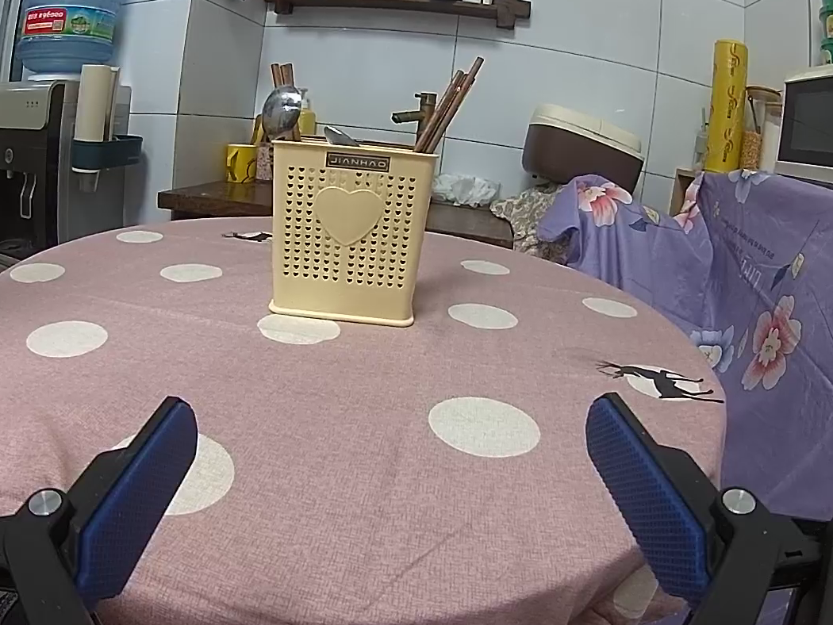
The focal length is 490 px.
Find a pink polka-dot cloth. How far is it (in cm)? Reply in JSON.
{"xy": [391, 554], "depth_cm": 18.3}
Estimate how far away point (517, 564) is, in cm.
17.9
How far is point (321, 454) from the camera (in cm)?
24.8
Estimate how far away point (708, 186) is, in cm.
99.9
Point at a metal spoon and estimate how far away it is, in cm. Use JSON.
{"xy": [281, 111], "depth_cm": 40.4}
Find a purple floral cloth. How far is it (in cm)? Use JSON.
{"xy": [801, 340], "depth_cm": 51.2}
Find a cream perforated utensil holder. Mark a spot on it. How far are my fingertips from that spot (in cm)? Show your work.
Where the fingertips would meet: at (395, 394), depth ≈ 12.9 cm
Cream perforated utensil holder: at (351, 211), depth ≈ 41.1 cm
Ahead = object depth − fingertip depth = 41.1 − 12.9 = 28.2 cm
Right of the fingertips ≈ -3.4 cm
Down from the fingertips ≈ -7.7 cm
Total distance = √(ahead² + right² + down²) = √(28.2² + (-3.4)² + (-7.7)²) = 29.4 cm
